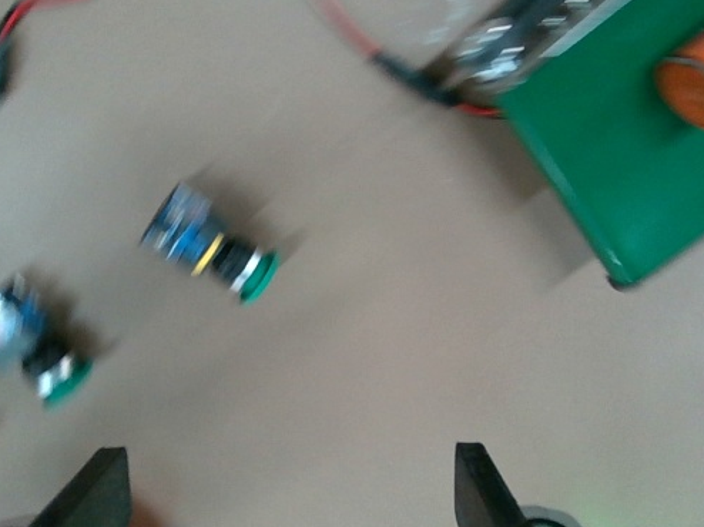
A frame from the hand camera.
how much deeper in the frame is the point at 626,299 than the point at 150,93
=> 11.7 centimeters
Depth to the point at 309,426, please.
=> 42.8 centimeters
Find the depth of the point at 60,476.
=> 41.1 centimeters
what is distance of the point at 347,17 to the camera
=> 31.2 centimeters
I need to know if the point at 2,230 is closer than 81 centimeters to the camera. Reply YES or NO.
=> YES
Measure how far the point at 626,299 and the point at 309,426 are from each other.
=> 26.1 centimeters
